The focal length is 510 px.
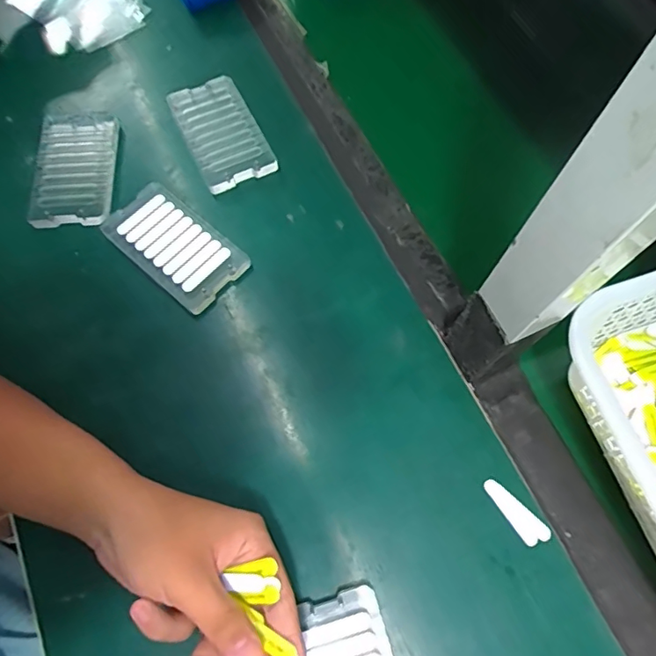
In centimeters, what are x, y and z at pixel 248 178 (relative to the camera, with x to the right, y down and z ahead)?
(-7.5, -14.1, 47.9)

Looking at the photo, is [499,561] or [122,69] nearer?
[499,561]

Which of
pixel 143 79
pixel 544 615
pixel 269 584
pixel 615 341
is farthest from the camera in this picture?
pixel 143 79

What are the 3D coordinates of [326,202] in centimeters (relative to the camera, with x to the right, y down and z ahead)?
(-0.1, -11.4, 46.6)

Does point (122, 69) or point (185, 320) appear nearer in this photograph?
point (185, 320)

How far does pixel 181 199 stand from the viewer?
1.559 feet

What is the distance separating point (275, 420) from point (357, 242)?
0.567 ft

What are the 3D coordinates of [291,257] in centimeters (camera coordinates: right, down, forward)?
(-3.3, -6.3, 45.7)

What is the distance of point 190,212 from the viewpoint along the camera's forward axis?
45.6 centimetres

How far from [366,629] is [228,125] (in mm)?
444

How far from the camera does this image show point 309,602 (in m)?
0.345

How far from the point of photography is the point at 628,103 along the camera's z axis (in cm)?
18.1

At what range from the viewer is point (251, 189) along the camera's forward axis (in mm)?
482

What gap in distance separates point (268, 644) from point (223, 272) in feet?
0.900

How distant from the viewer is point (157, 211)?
0.452m

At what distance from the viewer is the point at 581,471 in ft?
1.264

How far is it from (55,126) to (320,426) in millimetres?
380

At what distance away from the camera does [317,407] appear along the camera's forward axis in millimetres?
403

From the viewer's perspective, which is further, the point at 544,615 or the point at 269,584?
the point at 544,615

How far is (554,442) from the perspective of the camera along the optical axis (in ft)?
1.282

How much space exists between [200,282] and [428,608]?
30.1 cm

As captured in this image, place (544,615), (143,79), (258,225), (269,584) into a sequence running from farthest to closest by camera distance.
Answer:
(143,79) → (258,225) → (544,615) → (269,584)

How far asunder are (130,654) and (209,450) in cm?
13.7
